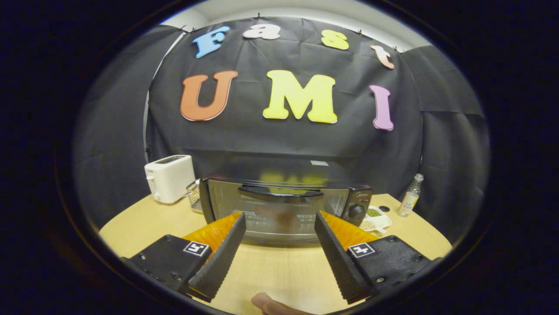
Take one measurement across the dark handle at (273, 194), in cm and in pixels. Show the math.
True size ≈ 14.0 cm
Opposite edges: (239, 192), (322, 198)
Apparent size = √((322 − 239)² + (198 − 192)²) = 83 px
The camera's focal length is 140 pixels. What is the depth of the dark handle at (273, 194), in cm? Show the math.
Distance = focal length × true size / apparent size = 140 × 14.0 / 83 = 23.6 cm
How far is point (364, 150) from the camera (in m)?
0.647
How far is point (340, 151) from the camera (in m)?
0.642
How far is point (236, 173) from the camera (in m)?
0.276
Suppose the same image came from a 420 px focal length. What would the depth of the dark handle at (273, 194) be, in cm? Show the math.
Distance = focal length × true size / apparent size = 420 × 14.0 / 83 = 70.8 cm
